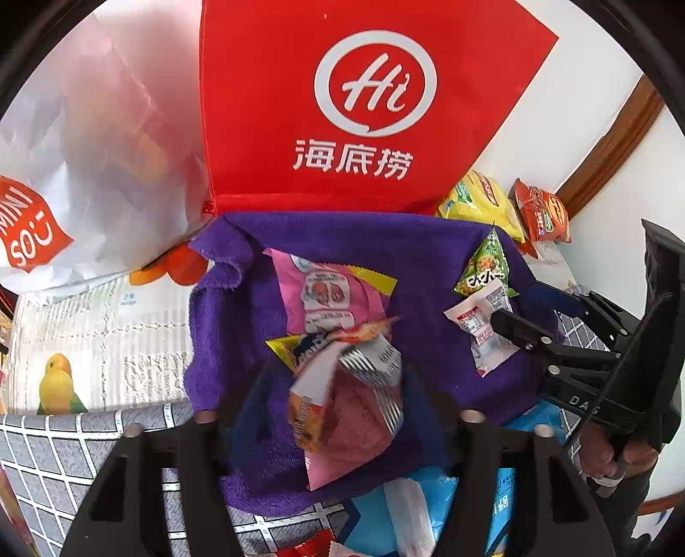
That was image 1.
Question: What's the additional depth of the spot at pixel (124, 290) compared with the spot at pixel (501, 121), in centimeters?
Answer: 3.0 centimetres.

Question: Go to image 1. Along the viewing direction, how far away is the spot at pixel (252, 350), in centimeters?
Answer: 17.6 centimetres.

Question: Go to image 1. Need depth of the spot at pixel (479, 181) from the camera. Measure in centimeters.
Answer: 30.8 centimetres.

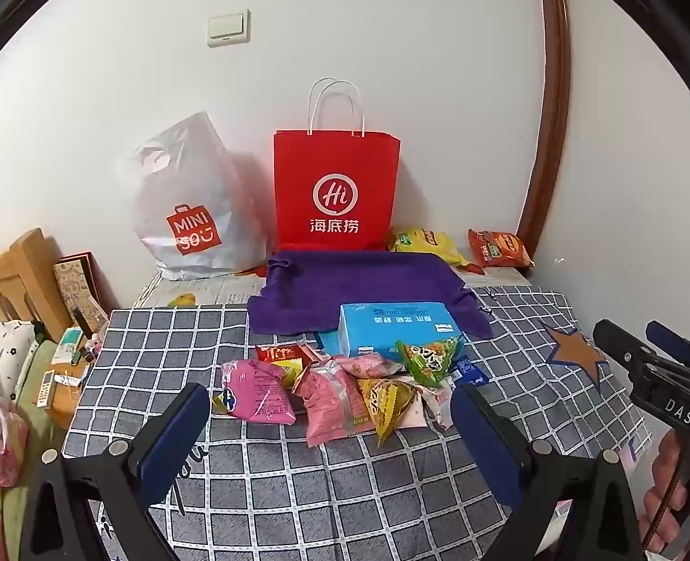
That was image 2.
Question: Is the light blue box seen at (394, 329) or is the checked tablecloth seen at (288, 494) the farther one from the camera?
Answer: The light blue box.

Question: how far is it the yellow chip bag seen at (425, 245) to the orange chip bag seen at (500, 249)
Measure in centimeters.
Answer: 22.8 centimetres.

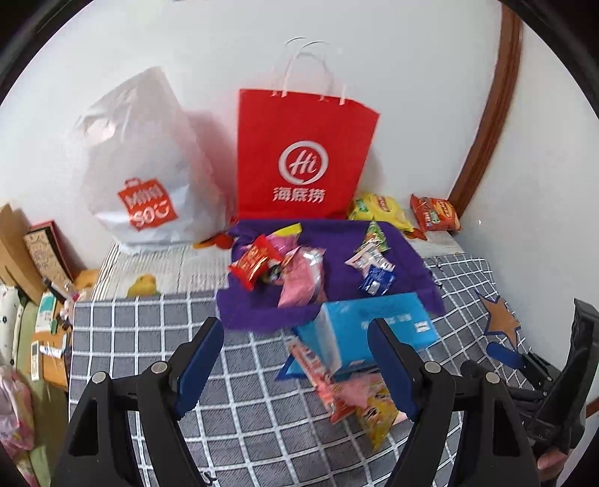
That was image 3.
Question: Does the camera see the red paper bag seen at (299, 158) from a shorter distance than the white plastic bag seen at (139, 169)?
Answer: No.

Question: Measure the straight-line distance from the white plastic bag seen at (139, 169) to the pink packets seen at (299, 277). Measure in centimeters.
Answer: 28.2 centimetres.

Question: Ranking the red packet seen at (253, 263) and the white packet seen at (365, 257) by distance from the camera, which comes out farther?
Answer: The white packet.

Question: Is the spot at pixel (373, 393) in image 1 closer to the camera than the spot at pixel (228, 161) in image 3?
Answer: Yes.

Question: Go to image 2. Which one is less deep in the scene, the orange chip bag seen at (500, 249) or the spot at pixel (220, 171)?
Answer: The spot at pixel (220, 171).

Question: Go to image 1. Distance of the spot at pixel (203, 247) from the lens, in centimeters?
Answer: 17.4 centimetres.

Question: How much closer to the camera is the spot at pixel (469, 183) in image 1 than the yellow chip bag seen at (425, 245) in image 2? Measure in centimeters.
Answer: 34.5 centimetres.

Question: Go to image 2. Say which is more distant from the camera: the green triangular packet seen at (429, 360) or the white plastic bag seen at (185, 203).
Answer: The white plastic bag.

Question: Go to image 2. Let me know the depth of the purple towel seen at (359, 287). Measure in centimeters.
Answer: 53.1 centimetres.

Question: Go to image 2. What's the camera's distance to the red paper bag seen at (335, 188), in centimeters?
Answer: 52.4 centimetres.

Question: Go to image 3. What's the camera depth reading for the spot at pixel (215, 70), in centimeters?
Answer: 28.8 centimetres.

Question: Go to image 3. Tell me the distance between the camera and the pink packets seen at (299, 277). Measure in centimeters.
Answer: 31.0 centimetres.

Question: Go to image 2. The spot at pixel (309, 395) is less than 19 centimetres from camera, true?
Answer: No.

